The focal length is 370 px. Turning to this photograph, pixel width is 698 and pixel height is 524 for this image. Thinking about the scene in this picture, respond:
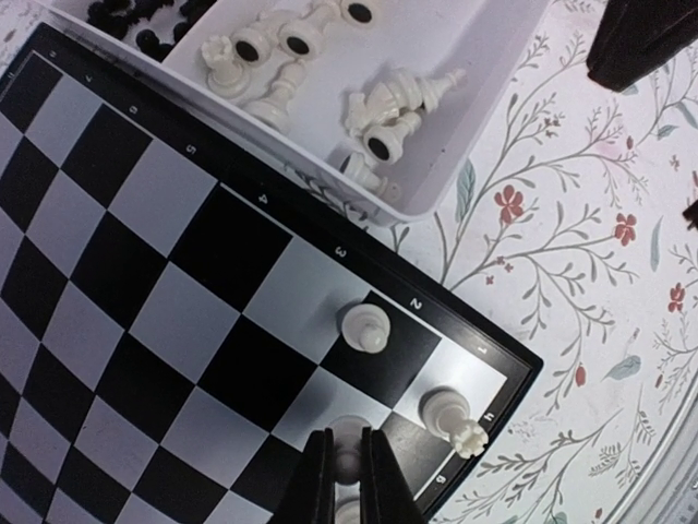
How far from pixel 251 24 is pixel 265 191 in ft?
0.236

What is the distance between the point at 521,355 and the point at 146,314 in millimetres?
141

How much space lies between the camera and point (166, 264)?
4.69 inches

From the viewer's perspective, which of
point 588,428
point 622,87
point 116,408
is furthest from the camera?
point 588,428

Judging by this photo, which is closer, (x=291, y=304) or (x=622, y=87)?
(x=622, y=87)

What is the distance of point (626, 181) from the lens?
154mm

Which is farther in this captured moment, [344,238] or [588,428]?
[588,428]

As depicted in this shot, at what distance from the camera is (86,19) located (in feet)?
0.409

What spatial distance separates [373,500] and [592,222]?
0.514ft

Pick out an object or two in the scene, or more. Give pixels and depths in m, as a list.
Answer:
- white pawn (365, 324): 0.119 m
- tray (436, 186): 0.116 m
- white rook (456, 421): 0.112 m
- board (165, 273): 0.119 m

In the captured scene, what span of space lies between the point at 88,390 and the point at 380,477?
117 mm

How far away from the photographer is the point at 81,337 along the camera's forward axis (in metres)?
0.115

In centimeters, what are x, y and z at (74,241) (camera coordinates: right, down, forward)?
(-10.3, -0.6, 11.6)

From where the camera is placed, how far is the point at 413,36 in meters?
0.143

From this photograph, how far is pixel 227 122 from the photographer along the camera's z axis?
0.390ft

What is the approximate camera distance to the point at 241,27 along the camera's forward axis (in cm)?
12.9

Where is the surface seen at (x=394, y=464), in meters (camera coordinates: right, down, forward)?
(0.011, 0.047, 0.075)

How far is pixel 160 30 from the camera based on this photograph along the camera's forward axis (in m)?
0.131
